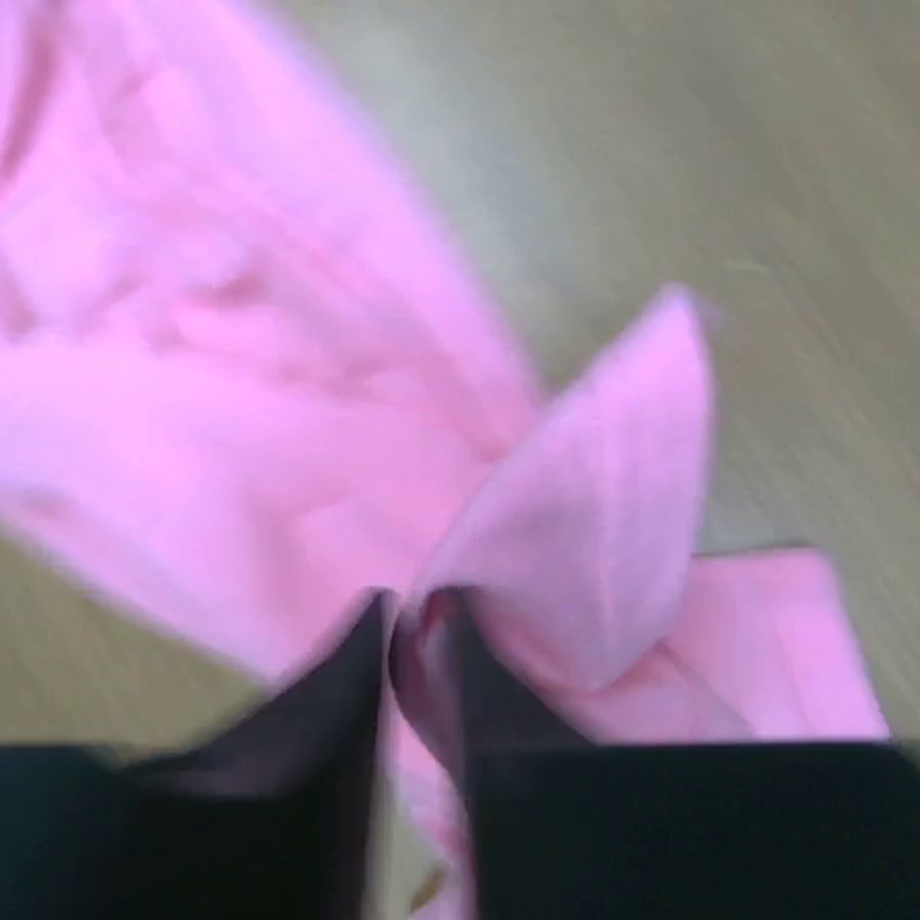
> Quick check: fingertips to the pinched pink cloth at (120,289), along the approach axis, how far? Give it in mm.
156 mm
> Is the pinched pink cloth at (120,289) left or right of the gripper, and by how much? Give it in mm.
107 mm to the left
